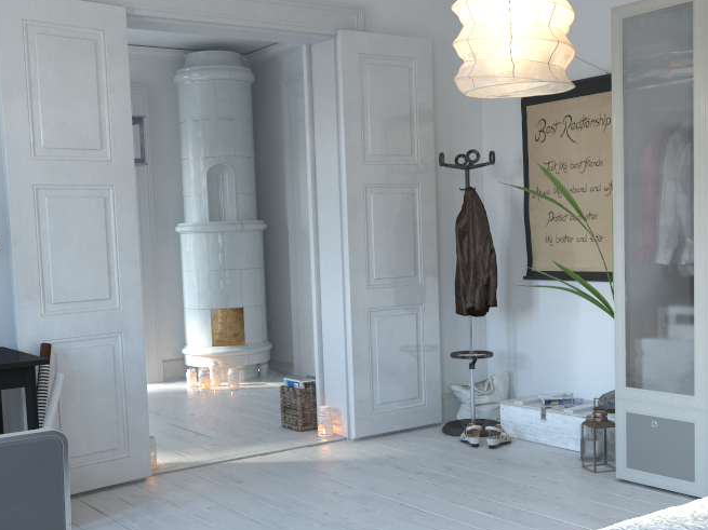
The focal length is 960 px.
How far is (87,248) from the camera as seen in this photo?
14.9ft

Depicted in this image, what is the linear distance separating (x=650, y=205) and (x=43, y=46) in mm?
4586

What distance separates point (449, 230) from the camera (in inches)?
238

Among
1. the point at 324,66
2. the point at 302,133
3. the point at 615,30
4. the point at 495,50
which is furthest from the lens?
the point at 302,133

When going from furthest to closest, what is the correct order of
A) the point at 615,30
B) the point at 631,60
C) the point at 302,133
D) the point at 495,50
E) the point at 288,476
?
the point at 302,133 → the point at 631,60 → the point at 288,476 → the point at 615,30 → the point at 495,50

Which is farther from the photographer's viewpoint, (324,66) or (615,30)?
(324,66)

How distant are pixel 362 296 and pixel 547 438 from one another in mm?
1309

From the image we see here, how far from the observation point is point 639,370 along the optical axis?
681 cm

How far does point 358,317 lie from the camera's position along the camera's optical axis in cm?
553

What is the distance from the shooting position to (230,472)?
4.89 m

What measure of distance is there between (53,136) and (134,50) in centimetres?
372

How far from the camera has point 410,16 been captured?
19.2 feet

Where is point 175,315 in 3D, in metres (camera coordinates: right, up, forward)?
(-1.54, -0.44, 8.24)

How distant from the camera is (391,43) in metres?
5.66

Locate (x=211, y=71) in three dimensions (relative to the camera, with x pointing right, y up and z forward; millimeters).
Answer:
(-1155, 1560, 7817)

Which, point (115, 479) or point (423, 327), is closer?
point (115, 479)

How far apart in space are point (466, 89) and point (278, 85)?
580 cm

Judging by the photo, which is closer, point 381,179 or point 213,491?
point 213,491

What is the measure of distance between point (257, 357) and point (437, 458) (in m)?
3.19

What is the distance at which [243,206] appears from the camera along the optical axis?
798cm

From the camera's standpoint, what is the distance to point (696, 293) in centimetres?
413

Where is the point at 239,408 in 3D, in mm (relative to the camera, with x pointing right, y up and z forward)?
(-813, -1020, 6734)

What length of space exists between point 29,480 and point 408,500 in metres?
2.43
